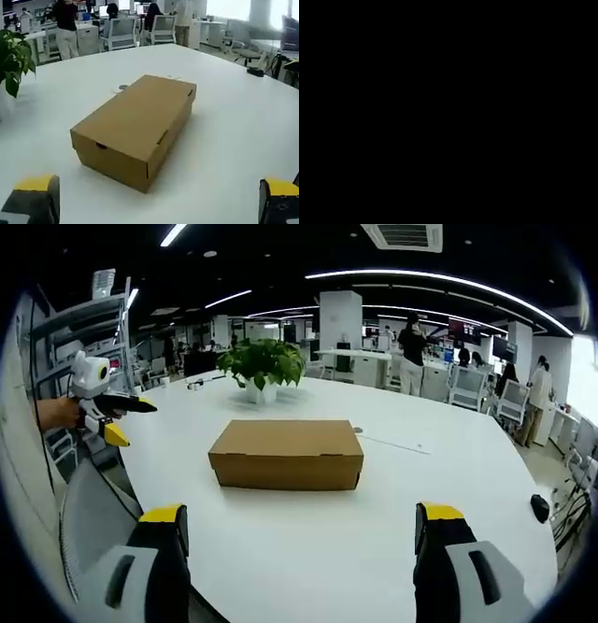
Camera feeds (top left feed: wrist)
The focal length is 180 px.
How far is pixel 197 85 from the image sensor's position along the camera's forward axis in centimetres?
68.9

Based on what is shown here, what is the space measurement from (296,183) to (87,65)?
0.987 m

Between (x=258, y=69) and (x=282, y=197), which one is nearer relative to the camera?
(x=282, y=197)

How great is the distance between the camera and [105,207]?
277mm

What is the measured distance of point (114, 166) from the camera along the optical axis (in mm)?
297

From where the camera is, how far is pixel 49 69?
87.0 centimetres

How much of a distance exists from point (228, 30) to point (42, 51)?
4256mm

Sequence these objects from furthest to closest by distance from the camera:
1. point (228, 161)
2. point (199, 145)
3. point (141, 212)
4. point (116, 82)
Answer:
1. point (116, 82)
2. point (199, 145)
3. point (228, 161)
4. point (141, 212)

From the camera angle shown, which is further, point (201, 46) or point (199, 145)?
point (201, 46)

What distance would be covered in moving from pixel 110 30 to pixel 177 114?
254.8cm

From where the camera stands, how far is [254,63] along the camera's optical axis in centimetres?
264.9

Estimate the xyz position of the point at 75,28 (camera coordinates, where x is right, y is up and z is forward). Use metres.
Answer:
(-1.148, 1.236, 2.399)

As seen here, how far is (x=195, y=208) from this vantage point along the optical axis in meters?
0.272

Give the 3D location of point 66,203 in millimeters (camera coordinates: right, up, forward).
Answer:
(-149, -166, 274)

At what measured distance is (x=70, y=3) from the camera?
2.159m

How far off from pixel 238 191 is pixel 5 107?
68.7 cm

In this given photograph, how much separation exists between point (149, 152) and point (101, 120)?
12.1cm

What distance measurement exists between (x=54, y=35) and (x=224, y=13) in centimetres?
433.7

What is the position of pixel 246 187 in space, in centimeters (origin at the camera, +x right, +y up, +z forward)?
(18.2, -14.9, 29.6)

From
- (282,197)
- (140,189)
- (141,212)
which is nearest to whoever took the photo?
(282,197)

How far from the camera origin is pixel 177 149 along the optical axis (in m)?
0.398

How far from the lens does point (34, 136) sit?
1.377ft

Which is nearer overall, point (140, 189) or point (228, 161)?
point (140, 189)
